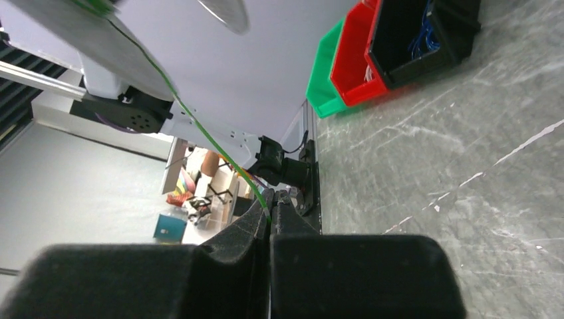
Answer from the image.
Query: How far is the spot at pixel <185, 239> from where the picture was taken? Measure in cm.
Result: 283.4 cm
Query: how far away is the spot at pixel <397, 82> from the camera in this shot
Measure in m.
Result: 0.421 m
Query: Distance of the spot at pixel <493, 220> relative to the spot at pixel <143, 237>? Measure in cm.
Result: 323.2 cm
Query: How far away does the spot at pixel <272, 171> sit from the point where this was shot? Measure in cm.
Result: 63.2 cm
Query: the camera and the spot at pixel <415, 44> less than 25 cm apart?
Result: no
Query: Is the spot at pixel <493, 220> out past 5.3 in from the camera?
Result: yes
